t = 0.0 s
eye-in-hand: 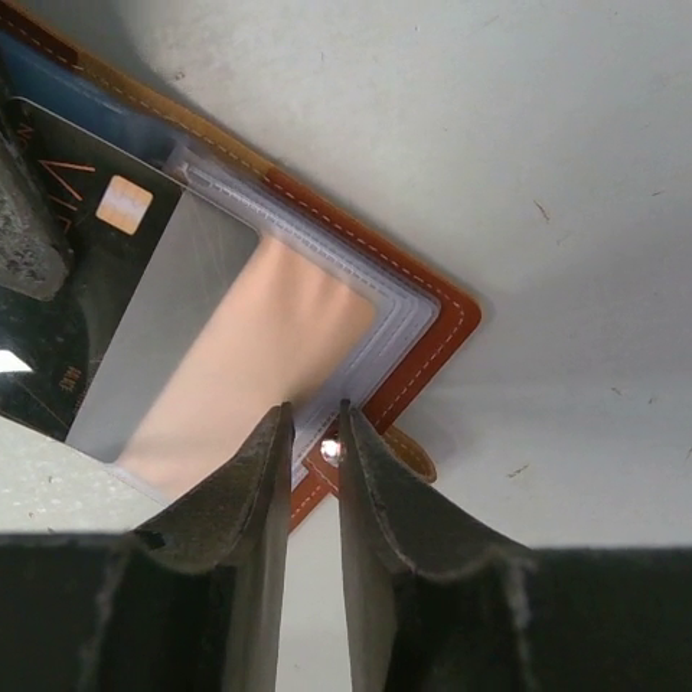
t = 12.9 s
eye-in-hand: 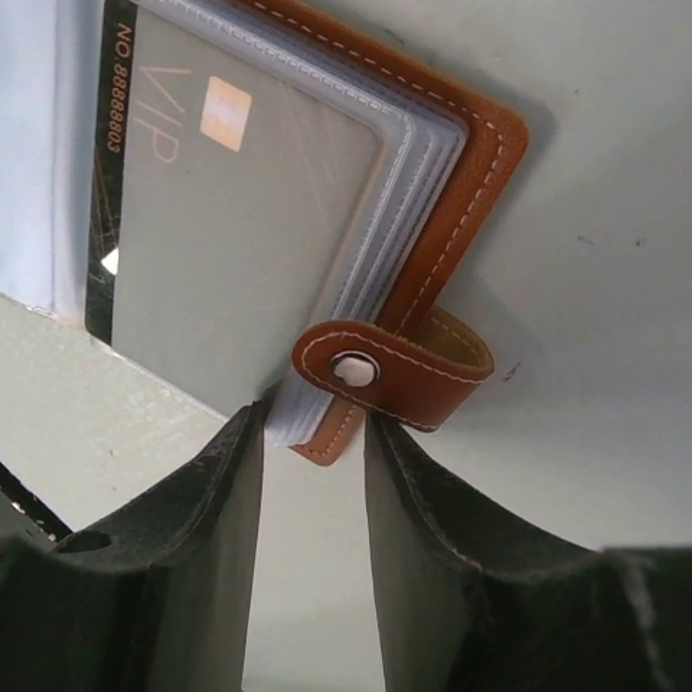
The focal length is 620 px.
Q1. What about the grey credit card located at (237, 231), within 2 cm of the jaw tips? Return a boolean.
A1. false

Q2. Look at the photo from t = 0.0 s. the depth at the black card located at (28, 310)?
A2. Maybe 14.6 cm.

